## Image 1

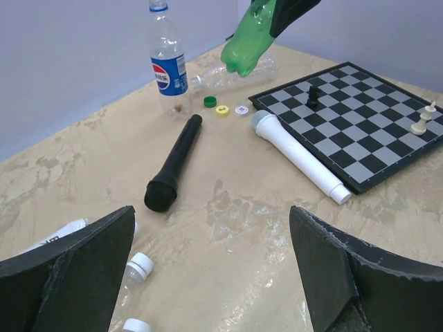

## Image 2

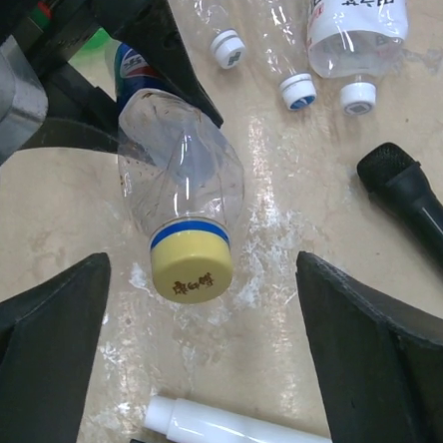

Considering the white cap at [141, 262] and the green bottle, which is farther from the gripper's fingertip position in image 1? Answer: The green bottle
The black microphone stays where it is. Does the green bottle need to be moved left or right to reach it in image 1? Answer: Left
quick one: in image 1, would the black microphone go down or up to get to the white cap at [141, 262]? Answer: Down
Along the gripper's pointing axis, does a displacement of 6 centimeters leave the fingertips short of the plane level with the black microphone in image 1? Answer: Yes
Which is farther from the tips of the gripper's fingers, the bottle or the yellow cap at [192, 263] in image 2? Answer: The bottle
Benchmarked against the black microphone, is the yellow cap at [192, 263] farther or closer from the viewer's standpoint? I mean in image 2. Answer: Closer
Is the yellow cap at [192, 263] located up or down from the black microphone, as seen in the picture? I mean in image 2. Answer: Down
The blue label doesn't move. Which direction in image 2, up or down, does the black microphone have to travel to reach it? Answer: Up
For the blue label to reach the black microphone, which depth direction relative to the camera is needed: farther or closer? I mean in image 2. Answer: Farther
